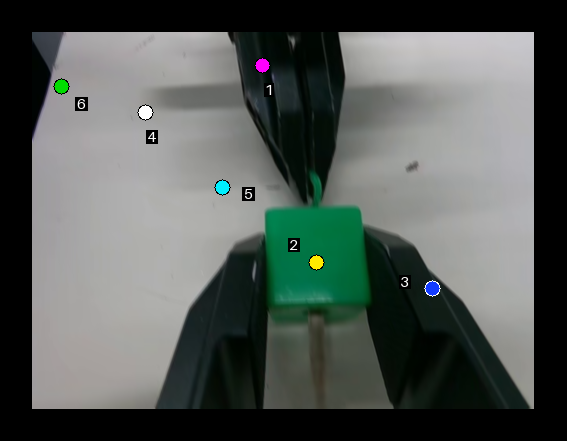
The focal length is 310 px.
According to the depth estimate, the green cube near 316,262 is 8.3 cm from the camera.
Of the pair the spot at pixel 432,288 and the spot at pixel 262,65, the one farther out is the spot at pixel 262,65.
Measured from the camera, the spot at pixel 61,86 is 14.5 cm away.
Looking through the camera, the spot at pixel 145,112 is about 13.7 cm away.
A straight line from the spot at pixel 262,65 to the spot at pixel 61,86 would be 11.2 cm long.
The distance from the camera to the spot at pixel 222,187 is 11.8 cm.
